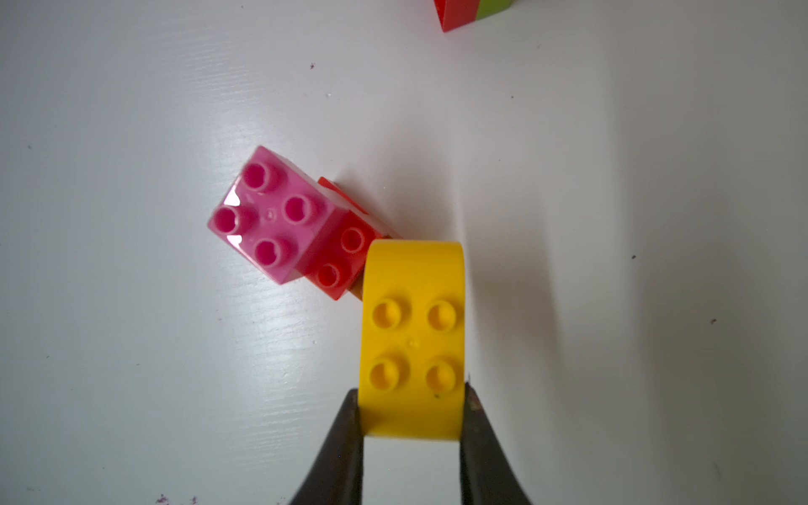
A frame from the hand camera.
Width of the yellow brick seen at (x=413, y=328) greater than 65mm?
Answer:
No.
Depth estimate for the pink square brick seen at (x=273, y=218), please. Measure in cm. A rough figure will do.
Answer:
Around 10cm.
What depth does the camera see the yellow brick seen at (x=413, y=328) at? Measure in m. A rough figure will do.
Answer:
Around 0.09m.
